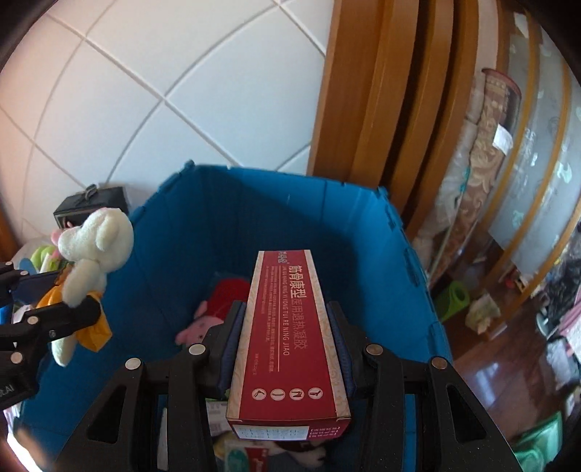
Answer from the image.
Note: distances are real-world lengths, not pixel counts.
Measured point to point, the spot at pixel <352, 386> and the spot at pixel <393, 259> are 259 millimetres apart.
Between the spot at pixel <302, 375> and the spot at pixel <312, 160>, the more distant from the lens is the spot at pixel <312, 160>.
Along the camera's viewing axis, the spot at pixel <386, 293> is 285 millimetres out.
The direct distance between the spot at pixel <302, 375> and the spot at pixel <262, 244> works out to 436 millimetres.
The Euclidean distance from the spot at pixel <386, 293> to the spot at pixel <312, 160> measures 420 millimetres.
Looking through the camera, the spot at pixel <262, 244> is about 503 millimetres away.
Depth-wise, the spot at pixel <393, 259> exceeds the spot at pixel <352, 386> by 224 millimetres.
